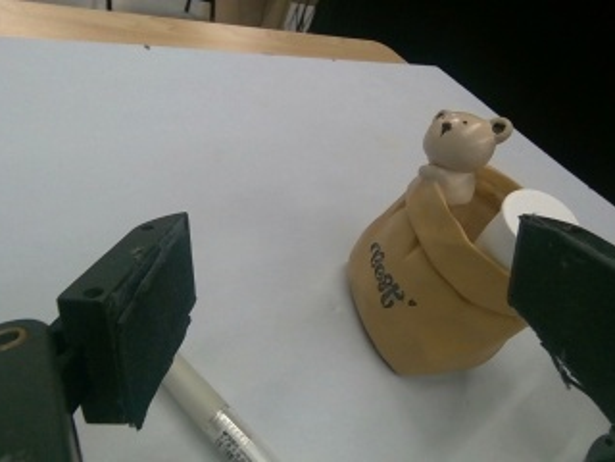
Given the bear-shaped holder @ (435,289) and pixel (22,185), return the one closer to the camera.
The bear-shaped holder @ (435,289).
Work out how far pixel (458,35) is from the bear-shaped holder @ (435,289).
1.136m.
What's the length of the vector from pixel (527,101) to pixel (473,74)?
0.164m.
